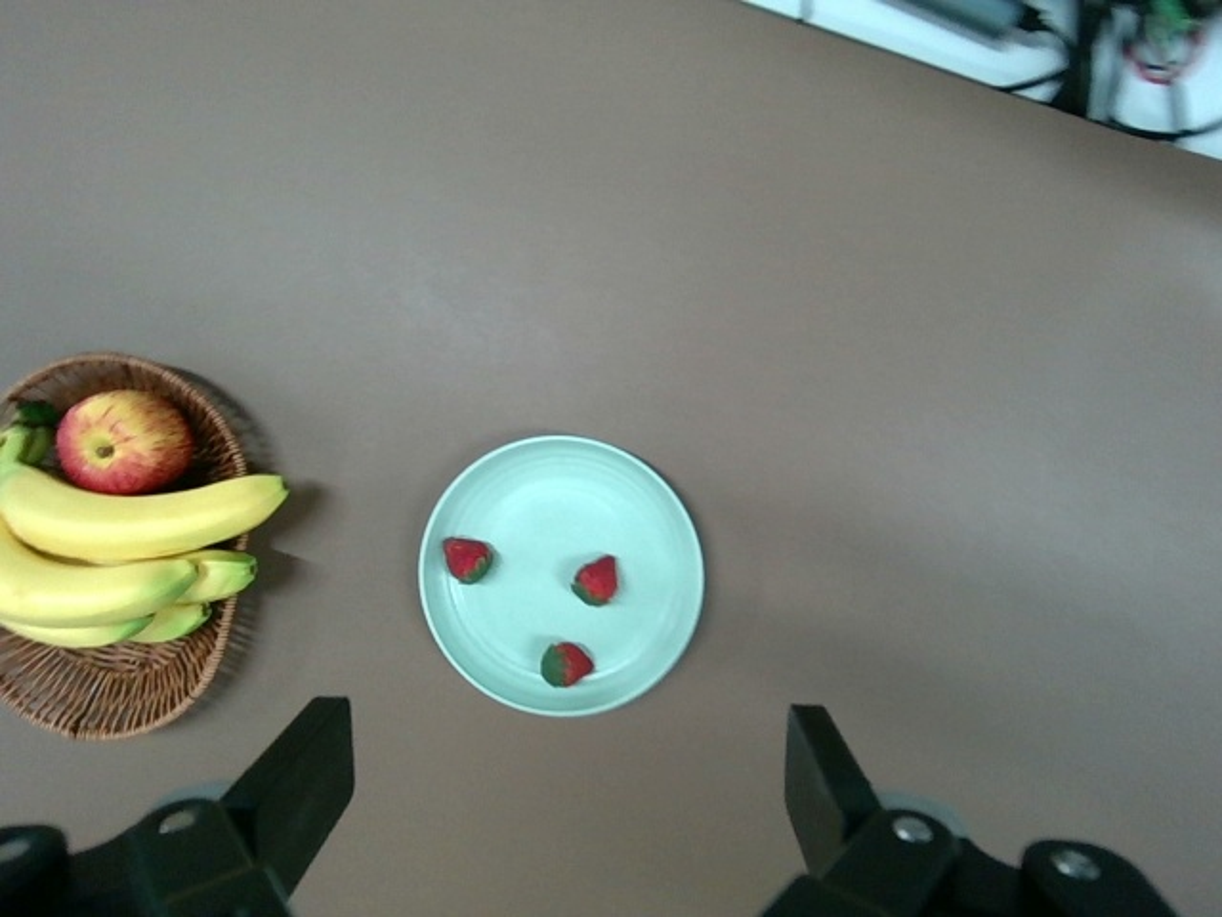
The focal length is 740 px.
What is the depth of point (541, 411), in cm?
53.7
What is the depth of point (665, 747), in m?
0.550
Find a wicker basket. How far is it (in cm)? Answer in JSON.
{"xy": [125, 688], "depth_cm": 55.2}
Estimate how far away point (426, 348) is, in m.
0.537
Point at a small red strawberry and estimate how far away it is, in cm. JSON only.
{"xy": [468, 558], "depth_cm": 51.9}
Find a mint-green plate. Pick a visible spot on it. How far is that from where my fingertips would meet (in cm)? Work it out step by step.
Where the fingertips would meet: pixel (570, 746), depth ≈ 16.4 cm
Mint-green plate: pixel (554, 501), depth ≈ 53.6 cm
Forward = object depth - fingertip depth = 53.6 - 16.4 = 37.2 cm
Right of the fingertips ≈ -3.5 cm
Down from the fingertips ≈ -3.7 cm
Distance = sqrt(forward^2 + right^2 + down^2) = sqrt(37.2^2 + (-3.5)^2 + (-3.7)^2) = 37.5 cm
